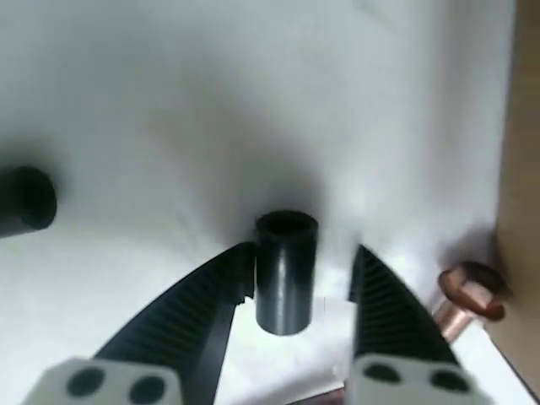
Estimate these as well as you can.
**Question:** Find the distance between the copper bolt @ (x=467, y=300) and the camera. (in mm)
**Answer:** About 128 mm from the camera.

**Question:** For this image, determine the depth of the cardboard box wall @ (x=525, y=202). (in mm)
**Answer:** Somewhere near 114 mm.

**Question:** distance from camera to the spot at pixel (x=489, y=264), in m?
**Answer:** The camera is 0.129 m from the spot at pixel (x=489, y=264).

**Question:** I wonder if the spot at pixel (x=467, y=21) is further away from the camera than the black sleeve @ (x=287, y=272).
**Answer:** no

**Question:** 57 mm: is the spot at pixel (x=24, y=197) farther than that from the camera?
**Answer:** yes

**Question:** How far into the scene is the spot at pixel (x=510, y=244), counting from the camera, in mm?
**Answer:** It's roughly 122 mm from the lens.

